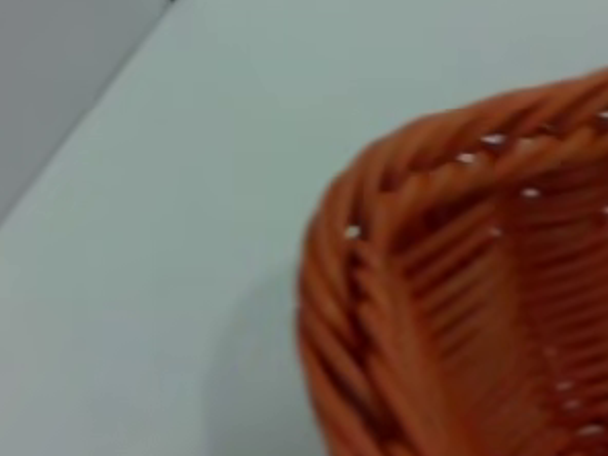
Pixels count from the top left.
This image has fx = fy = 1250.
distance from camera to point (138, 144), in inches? 14.5 in
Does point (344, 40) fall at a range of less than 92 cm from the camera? Yes
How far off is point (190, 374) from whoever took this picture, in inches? 13.1 in
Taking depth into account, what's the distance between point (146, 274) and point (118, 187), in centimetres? 3.0 cm
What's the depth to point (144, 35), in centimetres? 38.5 cm
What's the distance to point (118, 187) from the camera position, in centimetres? 36.3 cm
